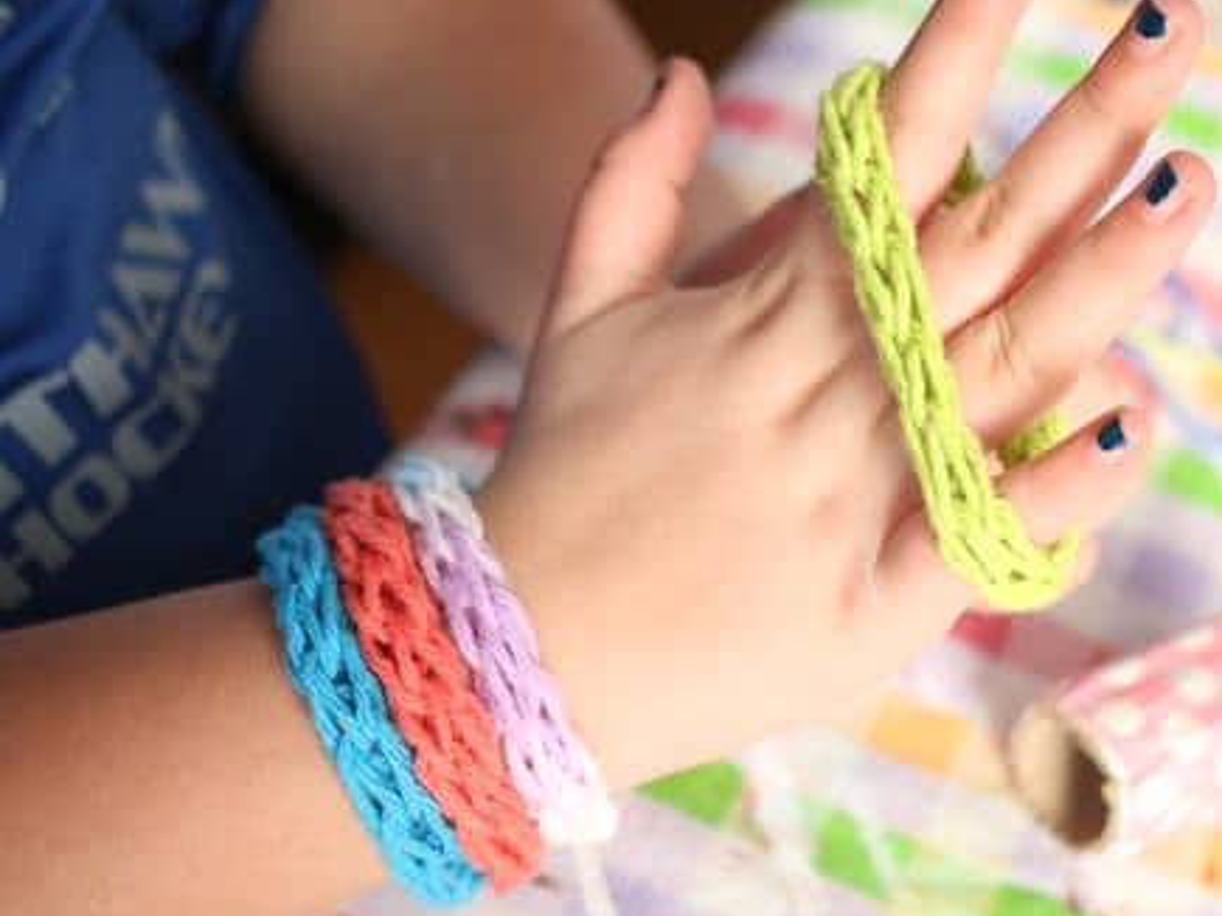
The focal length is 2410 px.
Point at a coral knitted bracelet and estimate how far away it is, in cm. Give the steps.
Location: (428, 681)
Endpoints: (338, 481), (518, 883)
Apparent size = √((518 − 338)² + (883 − 481)²) = 440 px
Physical size ≈ 5.5 cm
Depth = focal length × physical size / apparent size = 2410 × 5.5 / 440 = 30.1 cm
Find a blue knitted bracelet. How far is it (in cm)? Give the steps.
Location: (358, 715)
Endpoints: (276, 529), (442, 903)
Apparent size = √((442 − 276)² + (903 − 529)²) = 409 px
Physical size ≈ 5.2 cm
Depth = focal length × physical size / apparent size = 2410 × 5.2 / 409 = 30.6 cm
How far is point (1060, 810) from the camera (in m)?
0.346
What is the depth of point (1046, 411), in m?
0.317
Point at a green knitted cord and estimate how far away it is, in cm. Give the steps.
Location: (922, 355)
Endpoints: (832, 91), (1018, 608)
Apparent size = √((1018 − 832)² + (608 − 91)²) = 549 px
Physical size ≈ 6.9 cm
Depth = focal length × physical size / apparent size = 2410 × 6.9 / 549 = 30.3 cm
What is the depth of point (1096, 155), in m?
0.312
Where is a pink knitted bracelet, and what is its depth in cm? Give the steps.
Location: (504, 656)
Endpoints: (408, 456), (591, 844)
Apparent size = √((591 − 408)² + (844 − 456)²) = 429 px
Physical size ≈ 5.5 cm
Depth = focal length × physical size / apparent size = 2410 × 5.5 / 429 = 30.9 cm
